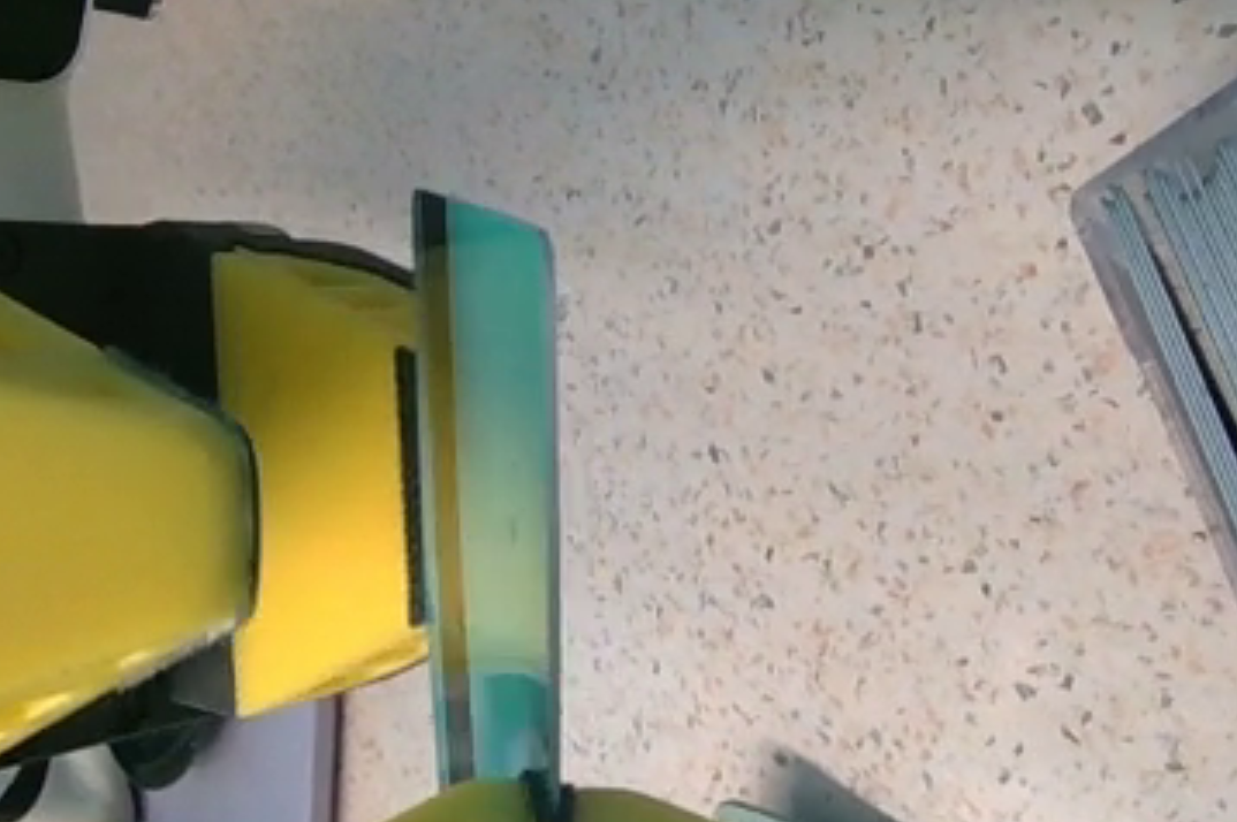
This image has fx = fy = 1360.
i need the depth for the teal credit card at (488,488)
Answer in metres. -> 0.090 m.
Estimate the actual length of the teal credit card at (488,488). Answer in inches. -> 1.5 in.
